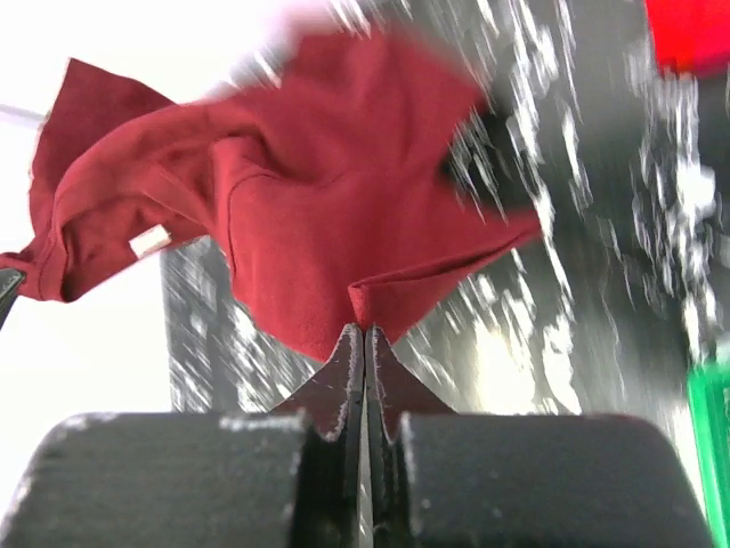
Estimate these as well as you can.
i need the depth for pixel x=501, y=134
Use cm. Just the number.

47.9

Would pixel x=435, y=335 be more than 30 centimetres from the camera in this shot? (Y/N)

Y

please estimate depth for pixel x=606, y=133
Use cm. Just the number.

42.1

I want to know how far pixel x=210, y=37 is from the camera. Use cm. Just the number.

65.2

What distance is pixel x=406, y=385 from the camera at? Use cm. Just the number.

9.5

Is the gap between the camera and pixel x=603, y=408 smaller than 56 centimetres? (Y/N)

Y

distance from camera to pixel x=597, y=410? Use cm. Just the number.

42.4

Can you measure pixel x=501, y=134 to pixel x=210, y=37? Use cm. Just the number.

46.1

